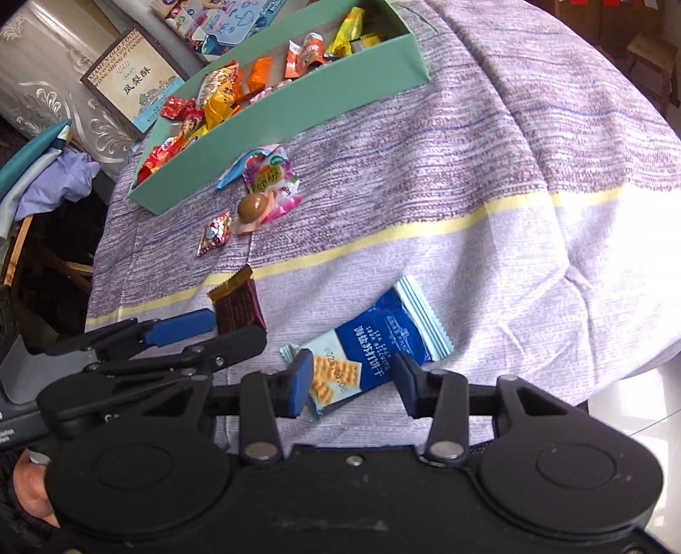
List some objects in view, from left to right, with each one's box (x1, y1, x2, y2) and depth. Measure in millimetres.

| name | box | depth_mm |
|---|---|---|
| green box | [128, 0, 429, 215] | 233 |
| red candy packet | [132, 136, 183, 189] | 328 |
| red candy packet | [160, 95, 196, 120] | 415 |
| red candy packet | [179, 107, 204, 141] | 357 |
| red candy packet | [195, 211, 231, 258] | 288 |
| yellow candy packet | [204, 82, 236, 131] | 328 |
| orange candy packet | [234, 67, 247, 103] | 353 |
| brown round candy | [237, 193, 268, 224] | 256 |
| orange candy packet | [248, 57, 273, 93] | 351 |
| red candy packet | [285, 32, 327, 79] | 337 |
| yellow candy packet | [325, 7, 365, 55] | 305 |
| yellow candy packet | [333, 33, 382, 58] | 285 |

